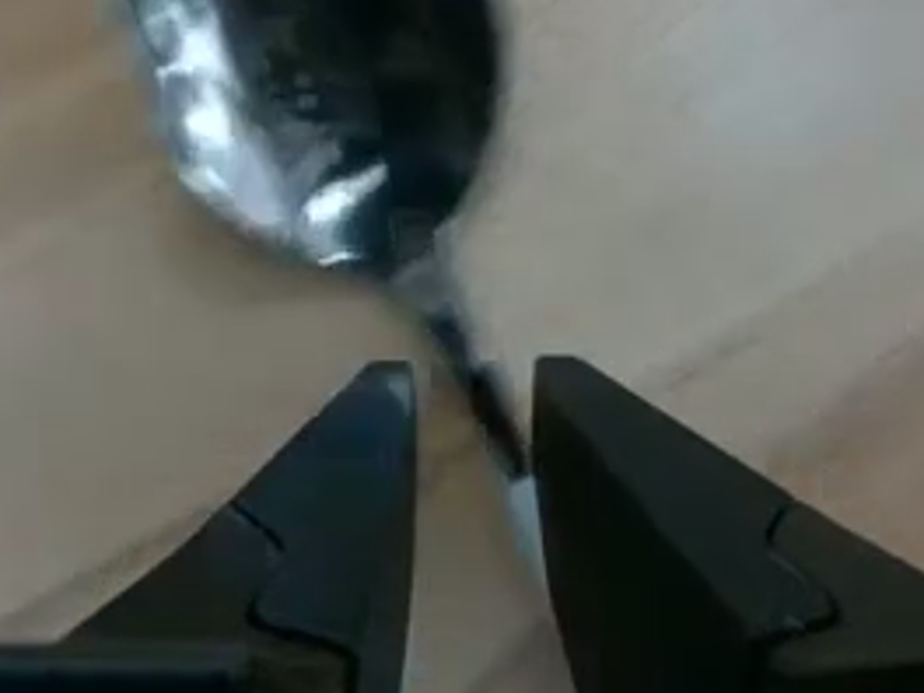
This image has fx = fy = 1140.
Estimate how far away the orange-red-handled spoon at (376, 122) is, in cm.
11.5
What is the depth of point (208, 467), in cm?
11.9
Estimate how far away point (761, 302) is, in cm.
12.7
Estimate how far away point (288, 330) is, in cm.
12.0
